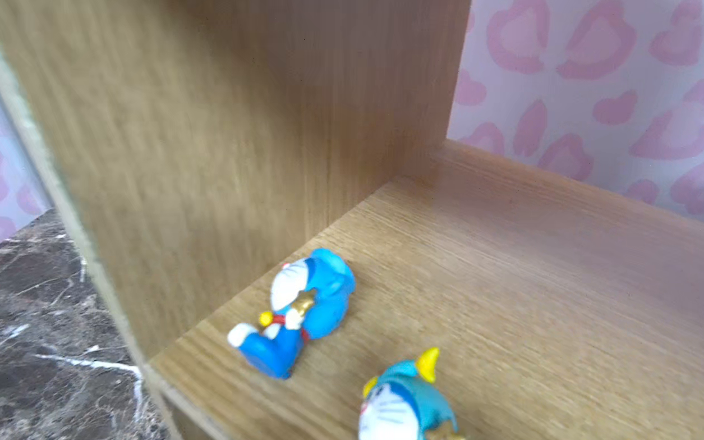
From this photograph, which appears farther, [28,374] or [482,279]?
[28,374]

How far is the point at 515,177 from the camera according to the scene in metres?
0.27

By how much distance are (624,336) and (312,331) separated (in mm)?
133

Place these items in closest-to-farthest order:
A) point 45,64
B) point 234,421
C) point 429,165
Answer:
1. point 45,64
2. point 234,421
3. point 429,165

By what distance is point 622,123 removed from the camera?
1.239 feet

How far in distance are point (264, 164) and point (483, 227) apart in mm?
127

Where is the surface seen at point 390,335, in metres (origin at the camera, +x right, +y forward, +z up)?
(0.016, 0.149, -0.044)

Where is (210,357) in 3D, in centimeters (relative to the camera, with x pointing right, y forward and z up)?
(-5.2, 13.9, -4.8)

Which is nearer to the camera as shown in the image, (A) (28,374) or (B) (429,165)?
(B) (429,165)

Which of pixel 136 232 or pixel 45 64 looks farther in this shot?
pixel 136 232

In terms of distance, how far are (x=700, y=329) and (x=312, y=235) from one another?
0.18 m

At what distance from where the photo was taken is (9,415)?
0.969 feet

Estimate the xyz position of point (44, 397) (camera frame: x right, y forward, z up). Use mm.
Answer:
(-250, 309, -136)

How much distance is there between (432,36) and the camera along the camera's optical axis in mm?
238

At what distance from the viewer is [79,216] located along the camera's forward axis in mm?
105

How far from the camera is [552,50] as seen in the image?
36.5 cm

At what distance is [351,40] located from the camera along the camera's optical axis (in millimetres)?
177

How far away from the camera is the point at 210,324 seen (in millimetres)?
151

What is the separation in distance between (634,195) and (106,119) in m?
0.48

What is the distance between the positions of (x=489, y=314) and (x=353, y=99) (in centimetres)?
11.5

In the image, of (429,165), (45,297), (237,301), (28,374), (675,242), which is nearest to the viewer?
(237,301)

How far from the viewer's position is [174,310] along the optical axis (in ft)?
0.46

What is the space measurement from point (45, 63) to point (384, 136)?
164mm
